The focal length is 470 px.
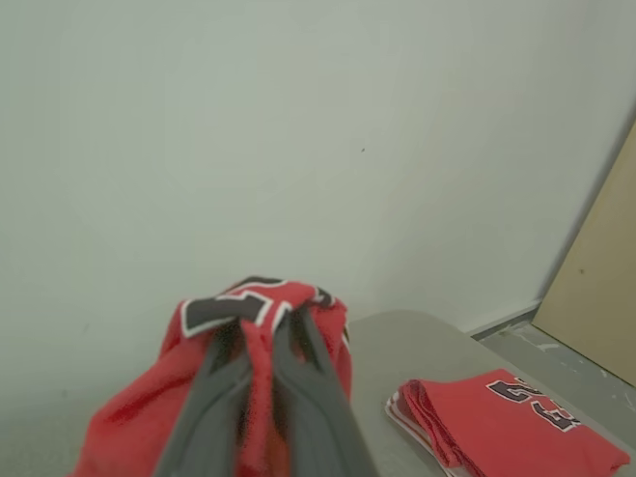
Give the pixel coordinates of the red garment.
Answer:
[122,462]

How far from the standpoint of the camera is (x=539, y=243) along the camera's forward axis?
4.138ft

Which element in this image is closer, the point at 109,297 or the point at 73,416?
the point at 73,416

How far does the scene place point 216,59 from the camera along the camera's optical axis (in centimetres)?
50.1

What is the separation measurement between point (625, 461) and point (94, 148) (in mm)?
622

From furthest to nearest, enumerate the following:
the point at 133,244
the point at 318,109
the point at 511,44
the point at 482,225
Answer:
the point at 482,225 > the point at 511,44 > the point at 318,109 > the point at 133,244

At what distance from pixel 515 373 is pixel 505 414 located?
0.182 metres

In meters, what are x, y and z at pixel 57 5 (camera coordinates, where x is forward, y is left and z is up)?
(0.385, 0.219, 0.198)

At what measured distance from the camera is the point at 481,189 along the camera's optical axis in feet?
3.158

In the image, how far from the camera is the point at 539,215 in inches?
46.78

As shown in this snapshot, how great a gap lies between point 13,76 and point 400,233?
629mm

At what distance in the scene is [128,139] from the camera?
46.7cm

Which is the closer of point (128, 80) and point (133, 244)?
point (128, 80)

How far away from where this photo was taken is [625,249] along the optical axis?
1312 millimetres

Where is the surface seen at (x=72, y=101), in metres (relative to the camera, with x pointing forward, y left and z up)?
(0.419, 0.226, 0.128)

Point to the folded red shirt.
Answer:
(509, 442)

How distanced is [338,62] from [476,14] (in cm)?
27.1

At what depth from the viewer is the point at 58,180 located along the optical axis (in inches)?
17.08

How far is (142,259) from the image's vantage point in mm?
527
